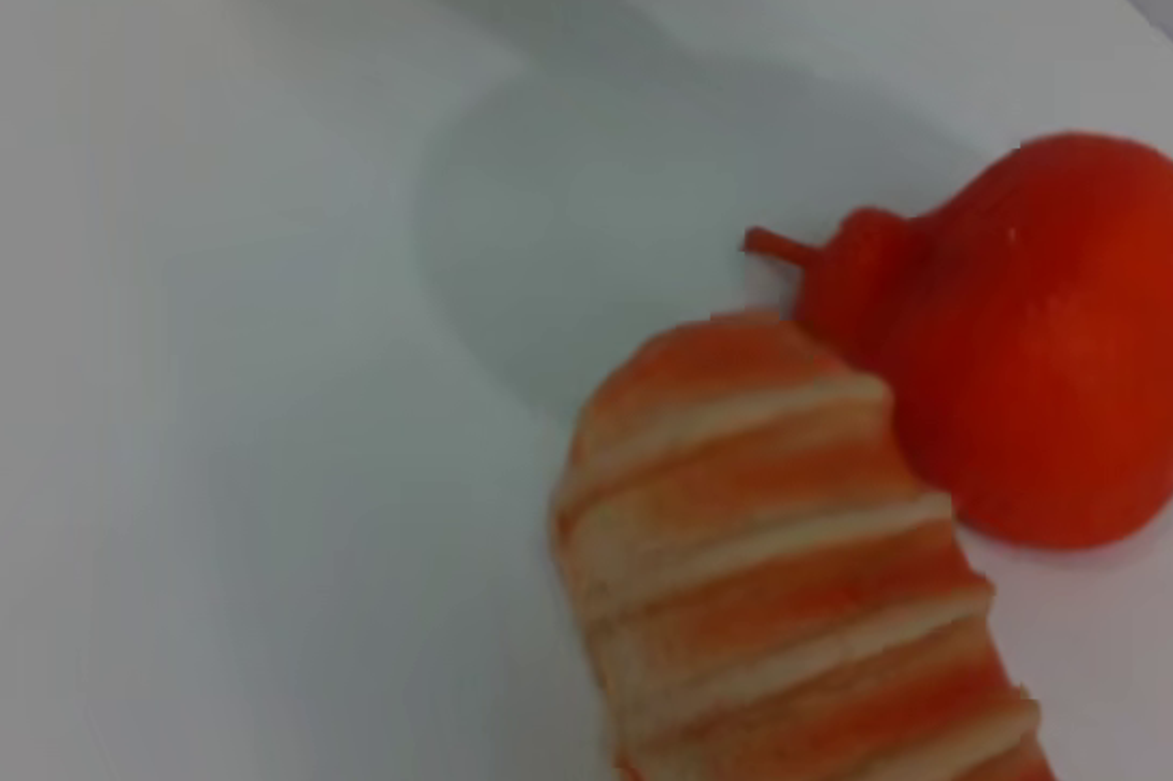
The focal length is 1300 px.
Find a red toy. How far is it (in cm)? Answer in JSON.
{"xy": [1057, 347], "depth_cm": 21.3}
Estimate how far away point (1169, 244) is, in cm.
21.5
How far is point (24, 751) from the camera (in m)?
0.177
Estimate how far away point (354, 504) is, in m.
0.215
